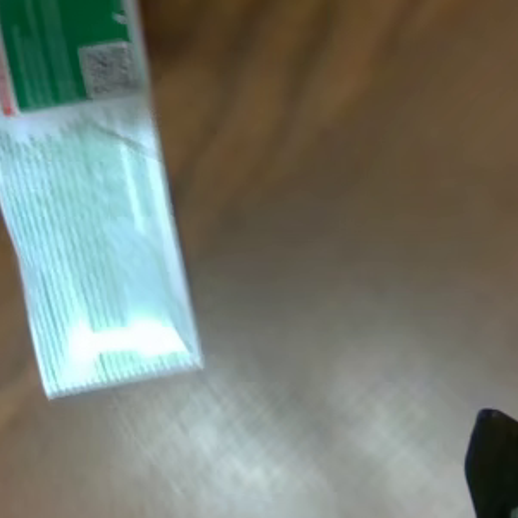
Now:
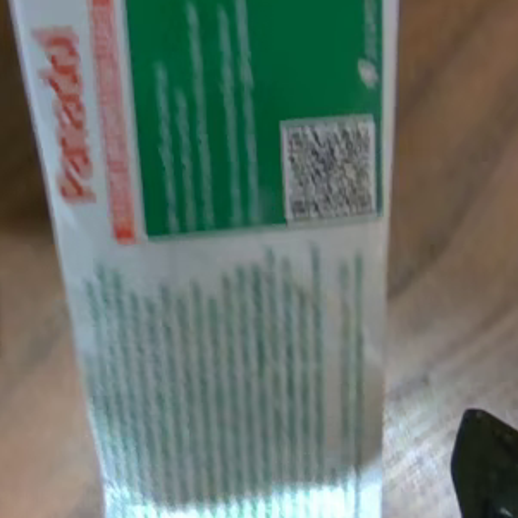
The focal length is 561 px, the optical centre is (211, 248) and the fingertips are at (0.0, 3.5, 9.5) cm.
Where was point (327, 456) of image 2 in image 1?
[137, 229]
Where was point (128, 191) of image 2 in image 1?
[6, 89]
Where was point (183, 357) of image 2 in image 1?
[47, 175]
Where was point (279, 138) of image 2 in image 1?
[79, 56]
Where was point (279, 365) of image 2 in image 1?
[99, 175]
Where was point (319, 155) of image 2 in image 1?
[102, 62]
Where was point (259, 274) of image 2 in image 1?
[79, 126]
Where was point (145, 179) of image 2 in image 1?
[14, 82]
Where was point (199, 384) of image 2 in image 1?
[58, 190]
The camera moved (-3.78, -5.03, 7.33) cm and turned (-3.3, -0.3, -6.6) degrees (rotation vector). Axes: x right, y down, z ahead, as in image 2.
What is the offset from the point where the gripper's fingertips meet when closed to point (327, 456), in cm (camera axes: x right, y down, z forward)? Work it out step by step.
Match in image 1: (137, 229)
Lens distortion: small
Corrected for the turn = (137, 229) rotated by (3.3, 0.3, 6.6) degrees = (144, 188)
Disparity in y = 188 - 456 = -268 px
Pixels from centre = 188 - 248 = -60 px
Depth = (focal length * move down - pixels from centre * move ahead) / disparity = (561 * (-5.03) - (-60) * 7.33) / (-268) = (-2821.83 - (-439.8)) / (-268) = -2382.03 / (-268) = 8.9 cm
Right of the camera = (x - centre x) * depth / focal length = (327 - 211) * 8.9 / 561 = 1.8 cm
Down from the camera = (y - centre y) * depth / focal length = (456 - 248) * 8.9 / 561 = 3.3 cm
From the fingertips = (right, down, depth) - fingertips = (1.8, 3.3, 8.9) - (0.0, 3.5, 9.5) = (1.8, -0.2, -0.6) cm
Between the fingers? yes
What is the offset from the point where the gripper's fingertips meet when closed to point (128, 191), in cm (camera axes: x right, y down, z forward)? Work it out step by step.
Match in image 1: (6, 89)
Lens distortion: small
Corrected for the turn = (6, 89) rotated by (3.3, 0.3, 6.6) degrees = (27, 31)
Disparity in y = 31 - 191 = -160 px
Pixels from centre = 31 - 248 = -217 px
Depth = (focal length * move down - pixels from centre * move ahead) / disparity = (561 * (-5.03) - (-217) * 7.33) / (-160) = (-2821.83 - (-1590.61)) / (-160) = -1231.22 / (-160) = 7.7 cm
Right of the camera = (x - centre x) * depth / focal length = (128 - 211) * 7.7 / 561 = -1.1 cm
Down from the camera = (y - centre y) * depth / focal length = (191 - 248) * 7.7 / 561 = -0.8 cm
From the fingertips = (right, down, depth) - fingertips = (-1.1, -0.8, 7.7) - (0.0, 3.5, 9.5) = (-1.1, -4.3, -1.8) cm
Between the fingers? no
